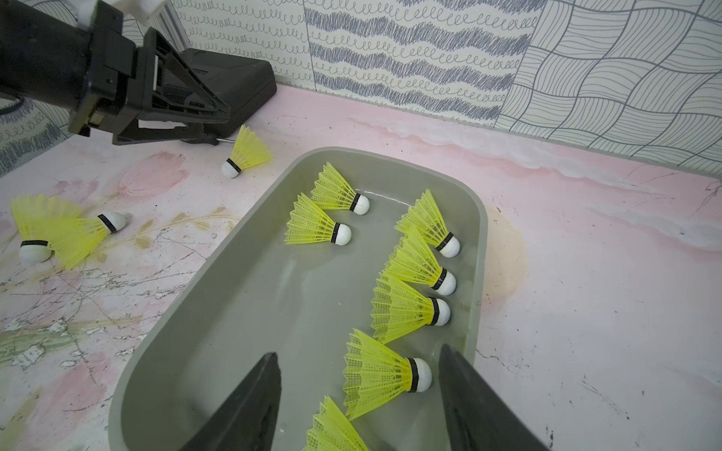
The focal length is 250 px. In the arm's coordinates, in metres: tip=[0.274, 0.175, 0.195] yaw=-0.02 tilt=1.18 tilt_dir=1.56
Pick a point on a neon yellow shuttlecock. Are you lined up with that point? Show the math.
Neon yellow shuttlecock: at (382, 374)
Where the gripper would land if lowered vertically: (360, 412)
Offset right in the image ~ 0.018 m
Offset up in the image ~ 0.023 m
Image right, in the arm's axes = (cos(yaw), sin(yaw)) = (cos(-0.02), sin(-0.02)) = (1.000, -0.020)
Image up, in the arm's axes = (-sin(yaw), cos(yaw)) = (0.020, 1.000)
Move = offset right * image right + offset up * image up = 0.018 * (1.000, -0.020) + 0.023 * (0.020, 1.000) = (0.018, 0.023) m
New position = tip + move = (0.274, 0.175) + (0.018, 0.023) = (0.292, 0.198) m
Distance to move = sqrt(0.018**2 + 0.023**2) = 0.029 m
Lined up (within 0.02 m)? 0.029 >= 0.02, so no
